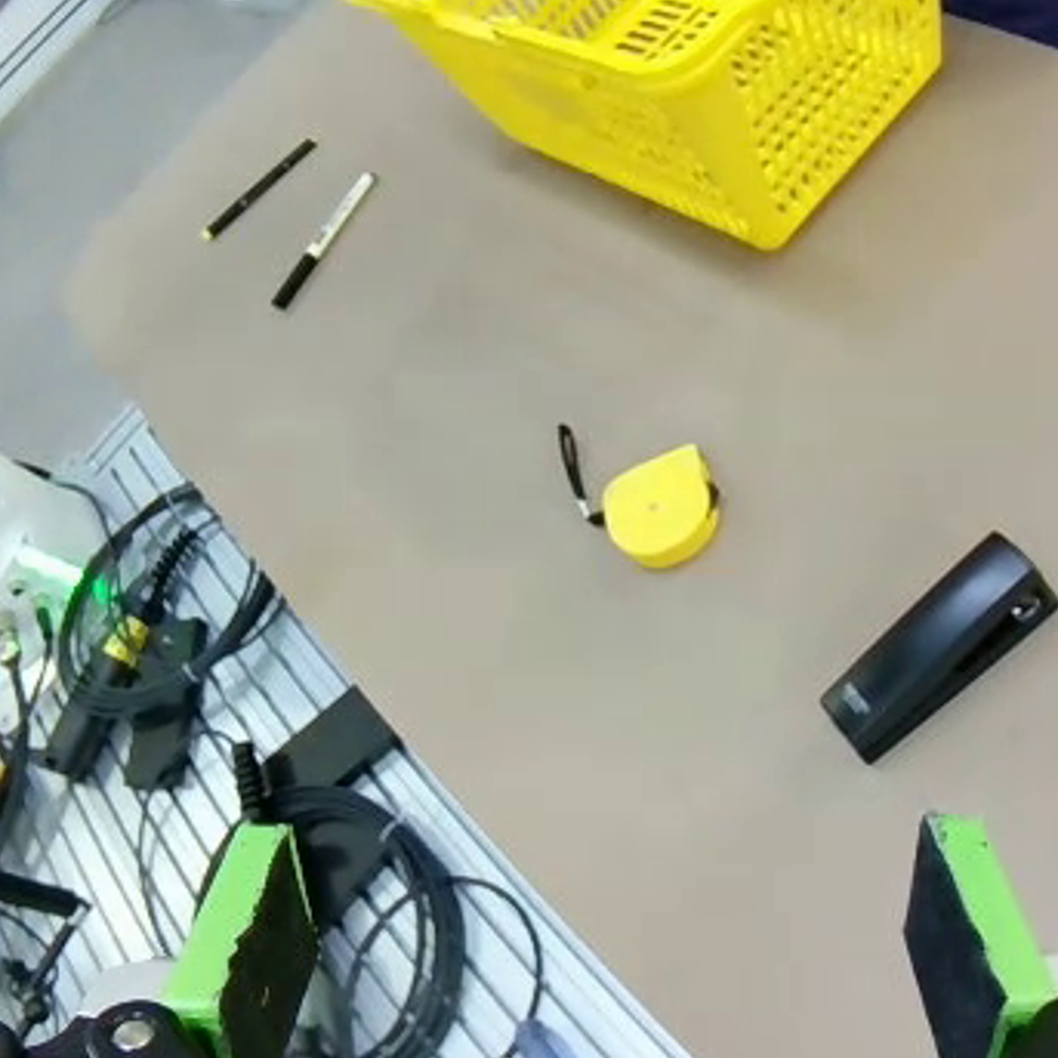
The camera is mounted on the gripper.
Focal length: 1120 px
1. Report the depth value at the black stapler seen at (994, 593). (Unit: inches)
18.3 in.
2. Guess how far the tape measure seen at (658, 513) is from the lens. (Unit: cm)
59.0 cm.
